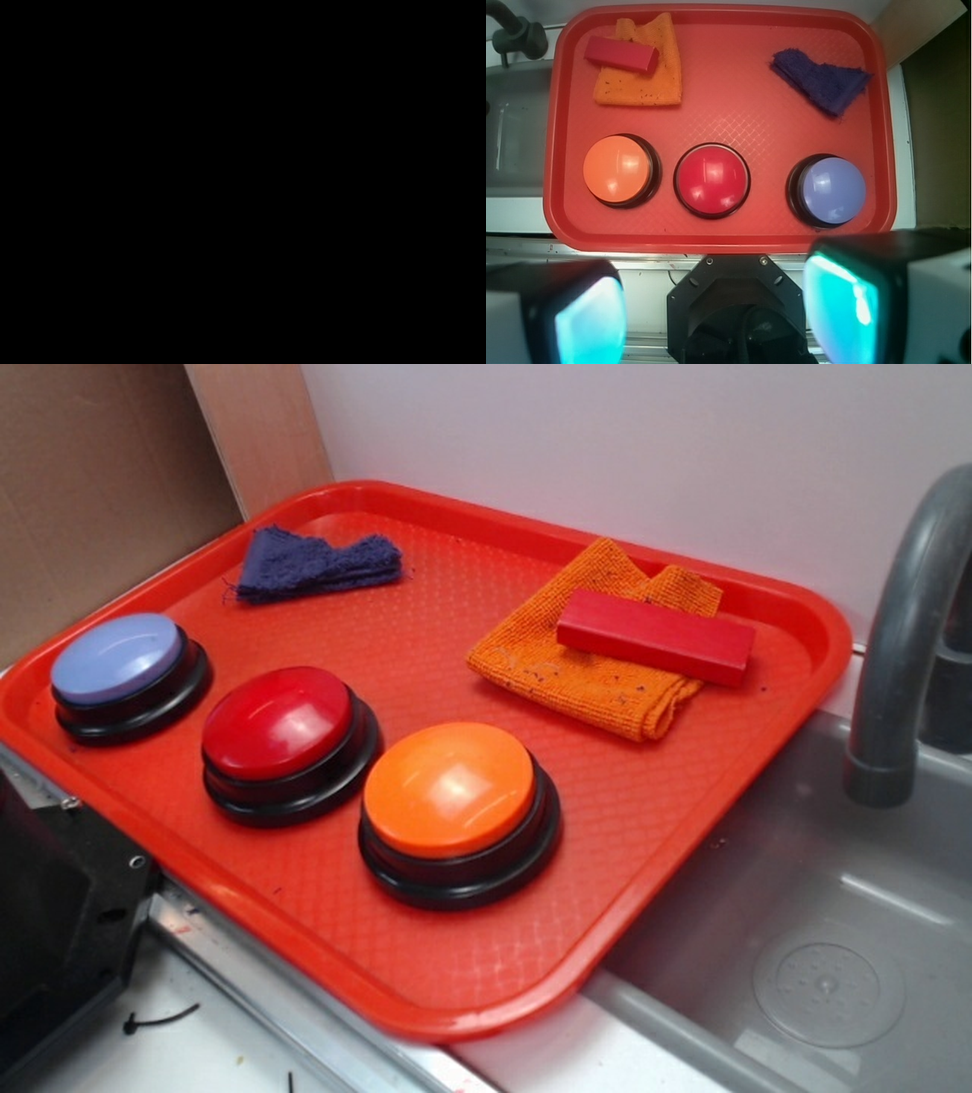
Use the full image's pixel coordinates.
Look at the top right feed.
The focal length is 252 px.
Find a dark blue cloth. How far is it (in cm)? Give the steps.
Location: (824, 82)
Edge pixels: (775, 53), (855, 98)
Size in pixels = √((855 − 775)² + (98 − 53)²) = 92 px
True size ≈ 10.4 cm
Distance from the camera = focal length × true size / size in pixels = 252 × 10.4 / 92 = 28.5 cm
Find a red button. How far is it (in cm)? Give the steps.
Location: (711, 179)
Edge pixels: (685, 154), (739, 207)
Size in pixels = √((739 − 685)² + (207 − 154)²) = 76 px
True size ≈ 8.0 cm
Distance from the camera = focal length × true size / size in pixels = 252 × 8.0 / 76 = 26.5 cm
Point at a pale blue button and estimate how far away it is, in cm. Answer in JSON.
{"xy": [832, 190], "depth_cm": 25.4}
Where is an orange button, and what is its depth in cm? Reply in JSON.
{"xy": [618, 170], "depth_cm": 25.4}
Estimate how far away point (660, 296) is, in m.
0.279
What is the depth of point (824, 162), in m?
0.258
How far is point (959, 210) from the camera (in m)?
0.246
